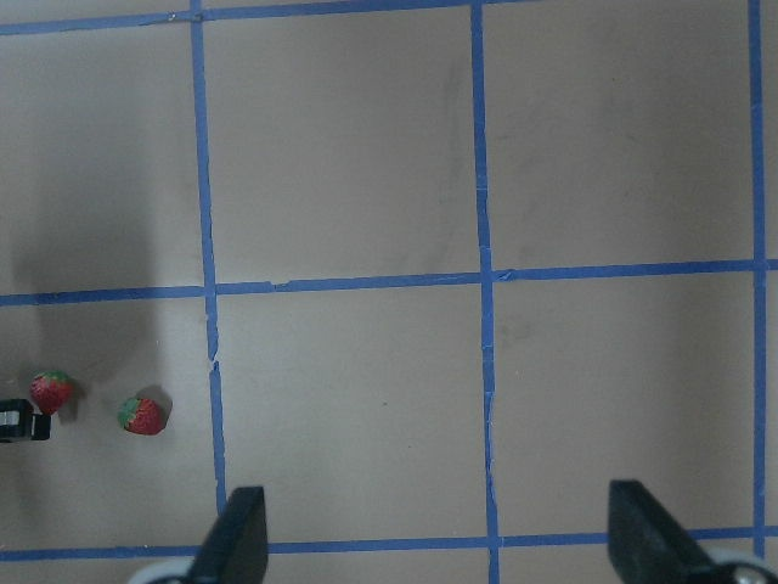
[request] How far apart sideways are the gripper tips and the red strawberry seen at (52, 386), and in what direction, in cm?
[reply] Left: 30.4 cm.
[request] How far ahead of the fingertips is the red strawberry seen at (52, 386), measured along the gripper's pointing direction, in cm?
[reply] 31.3 cm.
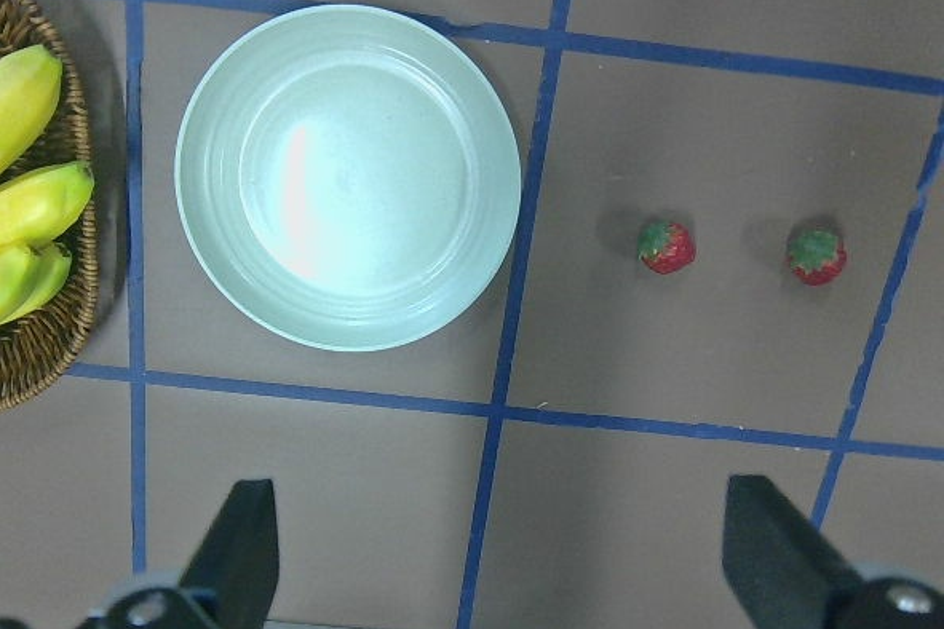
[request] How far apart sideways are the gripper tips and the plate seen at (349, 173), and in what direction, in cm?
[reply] Left: 7.5 cm.
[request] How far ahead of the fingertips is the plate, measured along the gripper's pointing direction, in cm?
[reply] 29.9 cm.
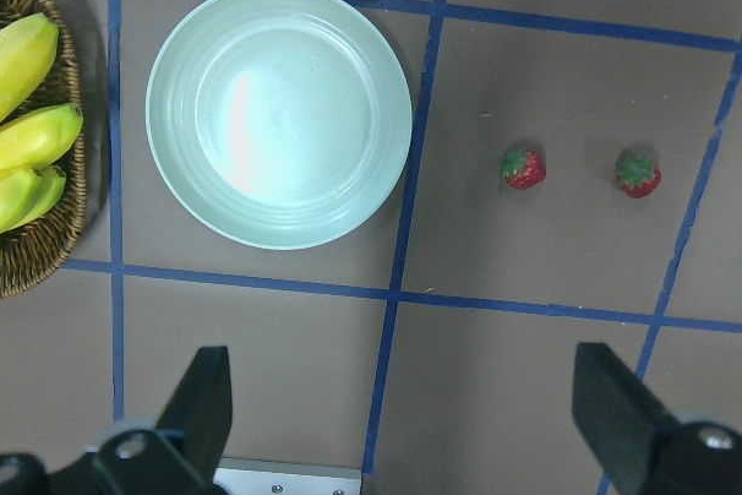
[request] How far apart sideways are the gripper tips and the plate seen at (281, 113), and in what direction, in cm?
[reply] Left: 7.9 cm.
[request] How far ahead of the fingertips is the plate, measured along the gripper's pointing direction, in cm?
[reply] 29.8 cm.
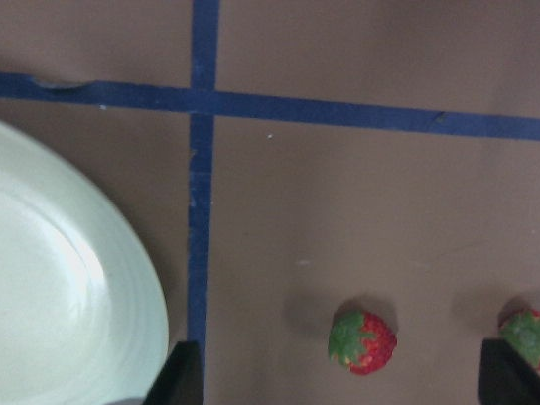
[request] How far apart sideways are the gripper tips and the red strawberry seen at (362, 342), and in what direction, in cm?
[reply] Right: 1.4 cm.
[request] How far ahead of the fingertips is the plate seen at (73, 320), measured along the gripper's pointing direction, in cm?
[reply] 5.6 cm.
